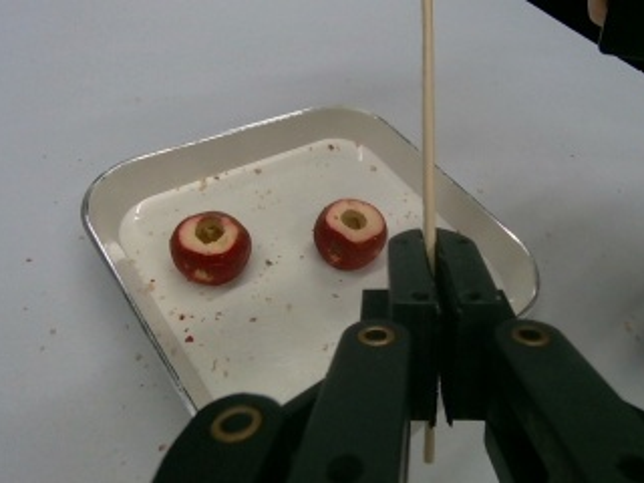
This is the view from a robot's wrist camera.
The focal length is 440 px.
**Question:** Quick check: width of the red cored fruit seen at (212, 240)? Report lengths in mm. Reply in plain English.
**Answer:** 29 mm, roughly.

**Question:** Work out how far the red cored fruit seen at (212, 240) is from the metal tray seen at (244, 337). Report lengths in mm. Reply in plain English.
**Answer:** Looks like 39 mm.

